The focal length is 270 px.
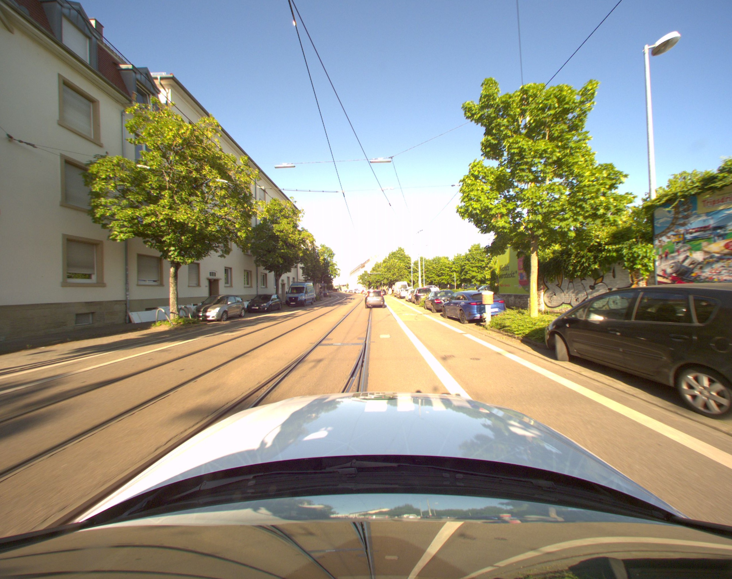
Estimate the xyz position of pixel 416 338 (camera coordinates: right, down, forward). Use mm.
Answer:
(1437, 1578, 8726)

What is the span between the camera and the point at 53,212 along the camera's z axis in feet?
34.6

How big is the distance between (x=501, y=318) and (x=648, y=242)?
439 centimetres

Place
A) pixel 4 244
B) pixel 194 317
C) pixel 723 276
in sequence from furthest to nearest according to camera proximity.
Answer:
pixel 194 317 > pixel 4 244 > pixel 723 276

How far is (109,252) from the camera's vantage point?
12.7 m

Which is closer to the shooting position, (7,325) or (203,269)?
(7,325)

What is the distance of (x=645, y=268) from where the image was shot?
25.0 ft

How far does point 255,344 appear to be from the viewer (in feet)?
27.1

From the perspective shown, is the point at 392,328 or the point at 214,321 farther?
the point at 214,321

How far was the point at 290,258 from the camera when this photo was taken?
2733 centimetres

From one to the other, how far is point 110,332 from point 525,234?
1592 cm

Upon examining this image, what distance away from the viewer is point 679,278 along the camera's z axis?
6.85 metres

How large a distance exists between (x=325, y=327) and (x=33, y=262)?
1069 cm

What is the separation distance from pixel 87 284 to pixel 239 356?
10.6 meters

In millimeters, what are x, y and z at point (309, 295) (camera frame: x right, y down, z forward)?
(-6943, 832, 31103)

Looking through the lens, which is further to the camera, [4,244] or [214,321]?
[214,321]

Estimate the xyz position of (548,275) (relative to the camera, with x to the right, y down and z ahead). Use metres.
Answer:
(7.64, -0.53, 11.83)

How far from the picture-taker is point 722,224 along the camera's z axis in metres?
5.96

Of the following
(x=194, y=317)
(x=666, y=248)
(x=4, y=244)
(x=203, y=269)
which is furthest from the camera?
(x=203, y=269)

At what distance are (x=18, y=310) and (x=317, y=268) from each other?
33406 millimetres

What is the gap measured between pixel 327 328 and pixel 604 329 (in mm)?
8948

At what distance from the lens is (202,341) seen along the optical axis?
9037 mm

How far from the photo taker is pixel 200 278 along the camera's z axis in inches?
764
